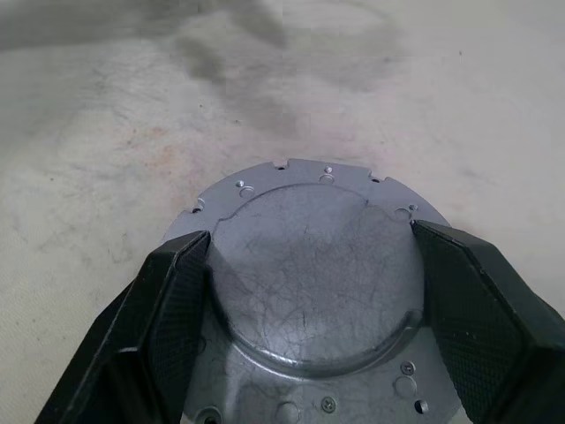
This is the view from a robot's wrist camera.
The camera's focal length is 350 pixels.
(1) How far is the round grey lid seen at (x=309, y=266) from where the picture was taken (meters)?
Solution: I'd say 0.096 m.
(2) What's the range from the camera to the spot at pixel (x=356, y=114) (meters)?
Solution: 0.177 m or so.
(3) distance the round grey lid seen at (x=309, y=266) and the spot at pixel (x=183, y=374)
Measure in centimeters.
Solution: roughly 4.1 cm
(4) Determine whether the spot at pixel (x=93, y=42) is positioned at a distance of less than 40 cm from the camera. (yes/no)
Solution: yes
